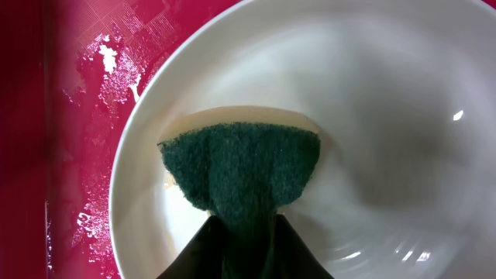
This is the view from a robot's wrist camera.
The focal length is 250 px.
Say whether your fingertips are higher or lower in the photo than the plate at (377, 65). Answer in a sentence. The fingertips are lower in the photo.
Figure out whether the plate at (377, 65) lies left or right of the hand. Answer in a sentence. To bring the tool in line with the plate at (377, 65), nudge it right.
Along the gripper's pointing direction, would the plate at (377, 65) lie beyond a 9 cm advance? no
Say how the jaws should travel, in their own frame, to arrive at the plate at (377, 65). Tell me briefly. Move 5.4 cm right, 5.4 cm up and 3.6 cm forward.
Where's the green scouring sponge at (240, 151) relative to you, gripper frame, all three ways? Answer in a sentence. The fingertips will meet the green scouring sponge at (240, 151) after a gripper-frame move of 0.2 cm left, 3.2 cm up and 0.2 cm forward.
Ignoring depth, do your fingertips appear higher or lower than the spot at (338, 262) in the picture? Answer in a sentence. In the picture, the fingertips appear higher than the spot at (338, 262).
